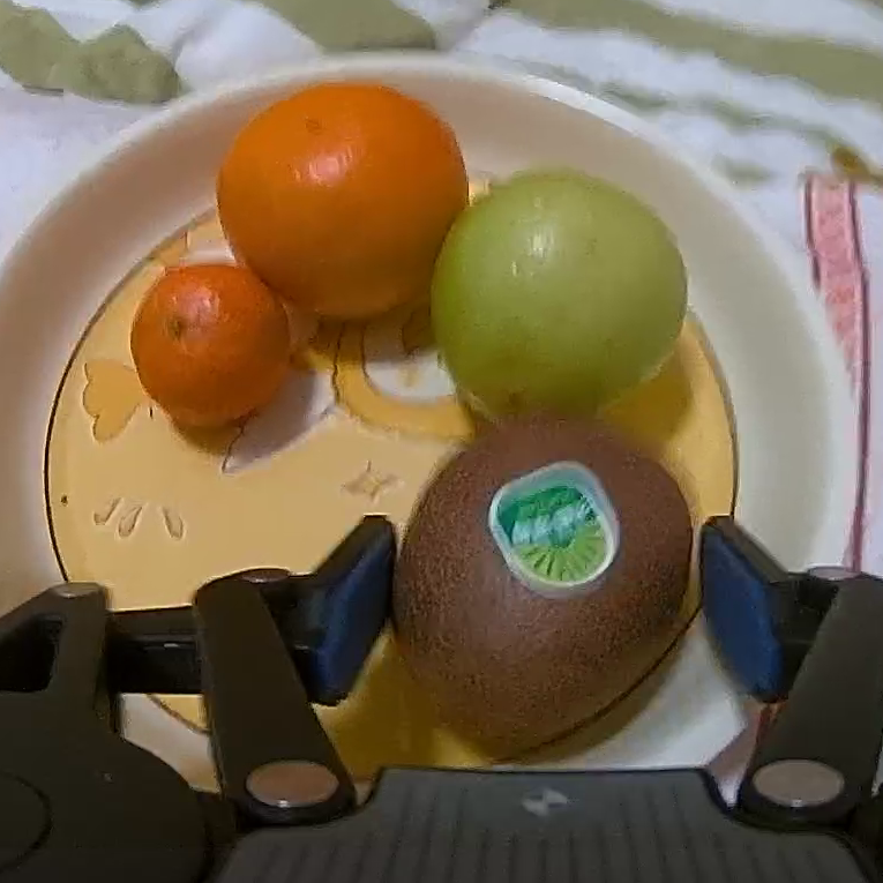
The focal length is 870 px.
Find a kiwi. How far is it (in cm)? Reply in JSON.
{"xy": [539, 597], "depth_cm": 11.7}
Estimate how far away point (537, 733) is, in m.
0.121
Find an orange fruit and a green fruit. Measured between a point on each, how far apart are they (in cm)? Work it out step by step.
Orange fruit: pixel (341, 191), depth ≈ 18.2 cm
Green fruit: pixel (559, 279), depth ≈ 17.2 cm
Offset across the image ≈ 5.1 cm
Depth offset = 18.2 - 17.2 = 1.0 cm
Total distance = sqrt(offset across the image^2 + depth offset^2) = sqrt(5.1^2 + 1.0^2) = 5.2 cm
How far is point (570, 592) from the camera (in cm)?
11.7
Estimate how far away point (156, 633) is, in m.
0.088
